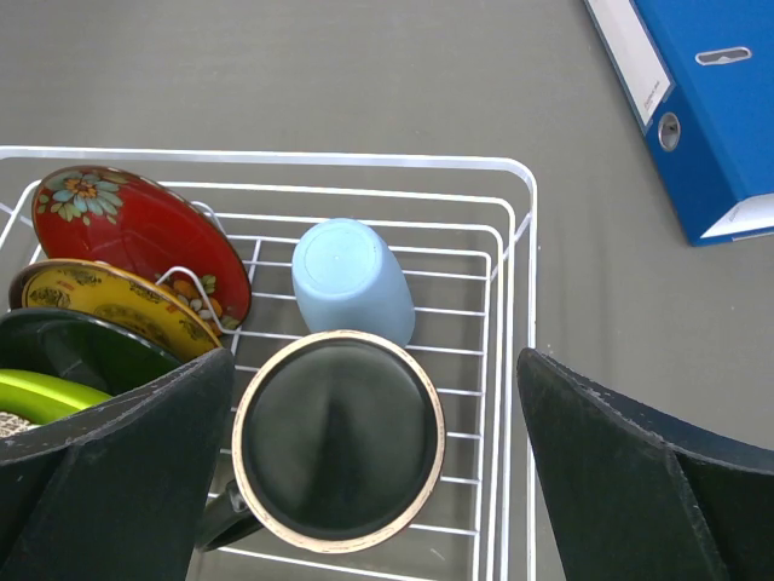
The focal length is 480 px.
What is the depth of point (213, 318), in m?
0.342
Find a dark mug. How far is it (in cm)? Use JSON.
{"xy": [336, 441], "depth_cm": 21.2}
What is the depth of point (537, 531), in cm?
30.1
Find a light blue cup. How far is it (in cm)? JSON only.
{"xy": [351, 281], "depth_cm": 24.8}
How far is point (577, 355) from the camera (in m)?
0.345
